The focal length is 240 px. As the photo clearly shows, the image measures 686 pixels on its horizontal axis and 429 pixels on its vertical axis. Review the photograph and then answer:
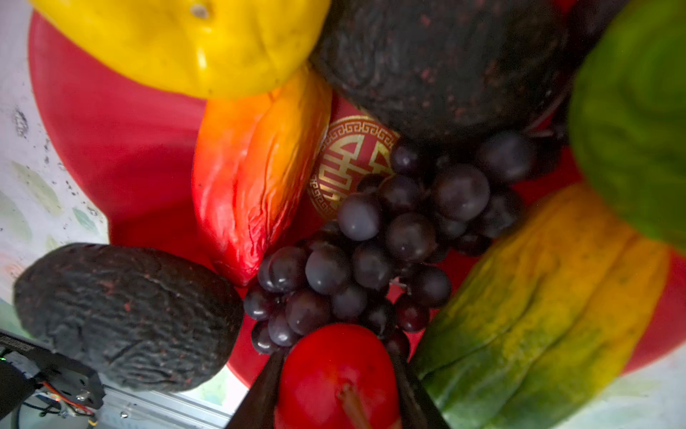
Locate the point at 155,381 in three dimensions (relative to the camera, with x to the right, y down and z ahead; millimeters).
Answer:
(-74, 59, 97)

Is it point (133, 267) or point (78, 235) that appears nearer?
point (133, 267)

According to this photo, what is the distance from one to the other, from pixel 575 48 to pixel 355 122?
0.079 metres

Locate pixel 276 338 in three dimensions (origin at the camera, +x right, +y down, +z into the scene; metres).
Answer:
(-0.028, 0.050, 0.112)

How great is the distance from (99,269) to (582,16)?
17.6 cm

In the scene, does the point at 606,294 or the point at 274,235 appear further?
the point at 274,235

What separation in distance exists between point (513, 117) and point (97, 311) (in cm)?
15.8

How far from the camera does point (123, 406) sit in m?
0.298

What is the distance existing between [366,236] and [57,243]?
27.1 centimetres

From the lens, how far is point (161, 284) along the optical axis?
9.8cm

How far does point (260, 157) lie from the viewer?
9.3cm

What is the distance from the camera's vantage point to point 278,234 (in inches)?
4.62

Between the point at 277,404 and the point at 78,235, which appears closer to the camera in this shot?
the point at 277,404

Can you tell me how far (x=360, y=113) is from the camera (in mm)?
119

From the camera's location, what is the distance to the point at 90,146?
4.15 inches

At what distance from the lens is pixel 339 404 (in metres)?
0.065

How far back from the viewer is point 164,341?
0.311 feet

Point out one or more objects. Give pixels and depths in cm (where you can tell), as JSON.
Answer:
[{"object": "red plate", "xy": [122, 155], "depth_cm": 11.3}, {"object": "red-orange oblong fruit", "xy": [256, 174], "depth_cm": 9.5}, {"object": "round green fruit", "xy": [639, 122]}, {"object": "green-orange oblong fruit", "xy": [548, 305], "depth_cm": 7.5}]
